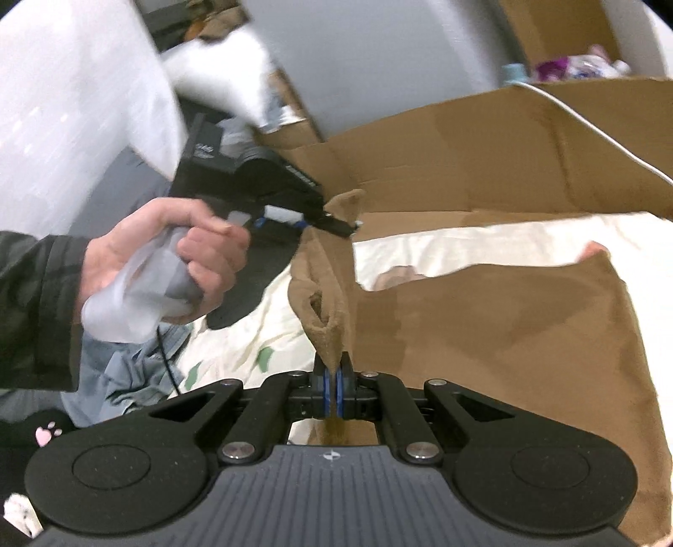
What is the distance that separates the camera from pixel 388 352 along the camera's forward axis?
1.215 ft

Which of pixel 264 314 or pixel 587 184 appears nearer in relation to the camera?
pixel 587 184

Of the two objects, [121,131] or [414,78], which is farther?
[121,131]

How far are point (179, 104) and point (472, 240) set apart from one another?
89.0 cm

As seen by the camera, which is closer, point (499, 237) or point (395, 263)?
point (499, 237)

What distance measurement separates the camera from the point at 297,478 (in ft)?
0.158

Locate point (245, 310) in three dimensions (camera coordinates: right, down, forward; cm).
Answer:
(-17.6, 5.1, 59.6)

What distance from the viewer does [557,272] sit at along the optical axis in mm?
309

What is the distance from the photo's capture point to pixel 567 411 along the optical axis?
0.656 feet

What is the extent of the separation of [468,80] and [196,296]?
1.709 ft

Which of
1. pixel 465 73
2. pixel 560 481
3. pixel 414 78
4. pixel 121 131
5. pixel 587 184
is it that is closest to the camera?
pixel 560 481

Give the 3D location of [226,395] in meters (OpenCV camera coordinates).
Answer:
(-0.029, 0.030, 0.077)

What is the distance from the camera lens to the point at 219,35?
0.584 meters

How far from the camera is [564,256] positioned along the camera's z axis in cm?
32.5

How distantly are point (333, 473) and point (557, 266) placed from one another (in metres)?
0.391

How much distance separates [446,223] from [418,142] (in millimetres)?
165

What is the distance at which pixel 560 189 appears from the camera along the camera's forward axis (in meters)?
0.380

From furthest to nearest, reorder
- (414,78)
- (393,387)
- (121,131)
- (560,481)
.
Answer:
(121,131) > (414,78) > (393,387) > (560,481)

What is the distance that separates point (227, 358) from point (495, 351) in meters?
0.433

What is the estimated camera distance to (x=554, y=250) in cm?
34.5

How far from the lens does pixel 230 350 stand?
53.6 cm

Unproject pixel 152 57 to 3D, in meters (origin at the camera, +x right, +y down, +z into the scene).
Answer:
(-0.561, -0.701, 0.639)

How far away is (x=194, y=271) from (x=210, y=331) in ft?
1.493
